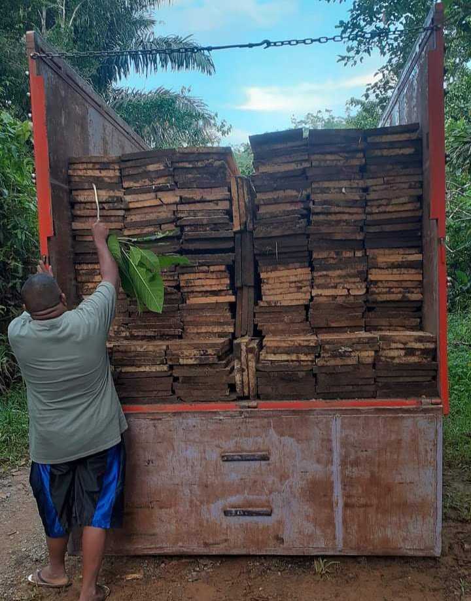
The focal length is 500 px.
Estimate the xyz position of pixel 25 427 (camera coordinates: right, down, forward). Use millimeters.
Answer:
(-2295, 1385, 5461)

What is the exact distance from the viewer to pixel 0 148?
221 inches

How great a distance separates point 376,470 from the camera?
2.90 m

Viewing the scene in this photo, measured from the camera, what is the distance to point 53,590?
2951 millimetres

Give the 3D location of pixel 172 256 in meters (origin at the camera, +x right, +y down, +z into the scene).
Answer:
(-0.39, -0.27, 3.09)

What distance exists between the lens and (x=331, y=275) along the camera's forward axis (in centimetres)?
319

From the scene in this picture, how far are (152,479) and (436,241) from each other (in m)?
2.17

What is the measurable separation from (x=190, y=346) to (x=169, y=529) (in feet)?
3.67

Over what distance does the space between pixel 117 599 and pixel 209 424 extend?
1.10 m

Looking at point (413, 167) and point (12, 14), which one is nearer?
point (413, 167)

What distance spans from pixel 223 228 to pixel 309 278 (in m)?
0.65

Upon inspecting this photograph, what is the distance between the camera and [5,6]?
11242 mm

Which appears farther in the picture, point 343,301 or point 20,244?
point 20,244

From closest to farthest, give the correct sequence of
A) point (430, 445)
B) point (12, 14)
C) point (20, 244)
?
1. point (430, 445)
2. point (20, 244)
3. point (12, 14)

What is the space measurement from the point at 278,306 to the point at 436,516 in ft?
5.06

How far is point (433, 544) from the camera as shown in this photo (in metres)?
2.92

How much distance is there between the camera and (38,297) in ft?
8.49

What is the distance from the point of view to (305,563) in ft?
10.1

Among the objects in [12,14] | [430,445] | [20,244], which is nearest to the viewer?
[430,445]

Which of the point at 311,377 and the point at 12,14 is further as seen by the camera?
the point at 12,14

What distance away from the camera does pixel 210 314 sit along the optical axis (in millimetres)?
3268

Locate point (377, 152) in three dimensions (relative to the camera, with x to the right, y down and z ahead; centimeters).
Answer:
(90, -94, 317)

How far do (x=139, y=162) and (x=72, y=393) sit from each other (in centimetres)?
158
